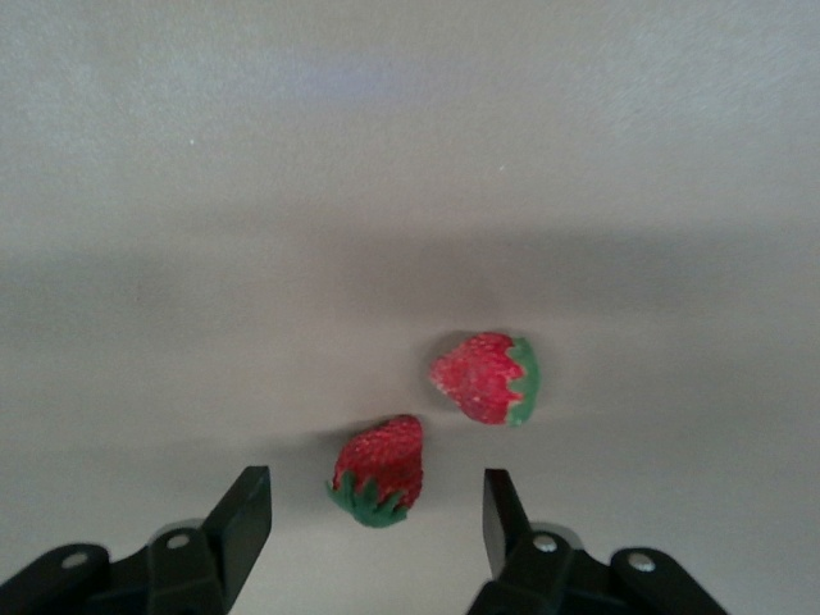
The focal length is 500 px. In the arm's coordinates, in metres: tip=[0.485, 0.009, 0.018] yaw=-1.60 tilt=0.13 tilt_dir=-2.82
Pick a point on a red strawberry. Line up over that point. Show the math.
Red strawberry: at (377, 477)
Spot straight below the gripper: (380, 482)
Offset right in the picture: about -0.001 m
Offset up in the picture: about 0.001 m
Picture right, in the arm's axes = (cos(yaw), sin(yaw)) = (cos(-1.60), sin(-1.60)) = (-0.029, -1.000)
Picture up, in the arm's axes = (-sin(yaw), cos(yaw)) = (1.000, -0.029)
Move = offset right * picture right + offset up * picture up = -0.001 * (-0.029, -1.000) + 0.001 * (1.000, -0.029) = (0.001, 0.001) m
Goal = tip + move = (0.485, 0.009) + (0.001, 0.001) = (0.486, 0.010) m
Length of the move = sqrt(0.001^2 + 0.001^2) = 0.001 m
Lined up already (within 0.02 m)? 0.001 < 0.02, so yes
